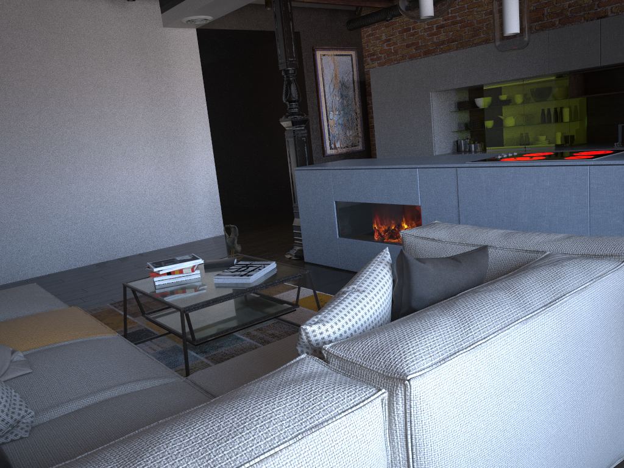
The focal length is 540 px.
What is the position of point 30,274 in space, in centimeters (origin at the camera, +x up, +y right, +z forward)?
(-37, -279, 534)

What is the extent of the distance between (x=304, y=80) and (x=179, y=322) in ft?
16.5

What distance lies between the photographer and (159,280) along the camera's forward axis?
9.57ft

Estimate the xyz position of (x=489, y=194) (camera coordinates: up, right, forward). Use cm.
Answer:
(25, 104, 316)

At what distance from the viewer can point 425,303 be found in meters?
1.52

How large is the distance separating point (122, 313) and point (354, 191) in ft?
6.24

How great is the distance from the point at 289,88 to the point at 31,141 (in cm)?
260

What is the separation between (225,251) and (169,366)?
2.84 meters

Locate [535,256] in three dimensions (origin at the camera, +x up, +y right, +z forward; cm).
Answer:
(-7, 80, 193)

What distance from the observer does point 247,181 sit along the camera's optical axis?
888 centimetres

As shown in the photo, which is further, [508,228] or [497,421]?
[508,228]

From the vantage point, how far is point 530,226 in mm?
2998

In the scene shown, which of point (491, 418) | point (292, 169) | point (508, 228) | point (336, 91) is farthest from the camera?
point (336, 91)

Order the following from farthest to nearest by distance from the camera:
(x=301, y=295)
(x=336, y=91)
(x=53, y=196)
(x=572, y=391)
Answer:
(x=336, y=91)
(x=53, y=196)
(x=301, y=295)
(x=572, y=391)

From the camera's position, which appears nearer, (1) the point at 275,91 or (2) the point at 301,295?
(2) the point at 301,295

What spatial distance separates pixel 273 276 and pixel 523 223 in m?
1.43

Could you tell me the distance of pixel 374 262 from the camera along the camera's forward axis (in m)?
1.58

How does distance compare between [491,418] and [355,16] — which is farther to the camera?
[355,16]

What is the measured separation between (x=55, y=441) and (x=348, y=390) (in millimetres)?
866

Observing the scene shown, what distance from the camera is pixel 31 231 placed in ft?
17.5

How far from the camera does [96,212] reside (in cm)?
569

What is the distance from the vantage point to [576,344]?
4.64 ft

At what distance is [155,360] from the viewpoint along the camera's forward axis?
201cm
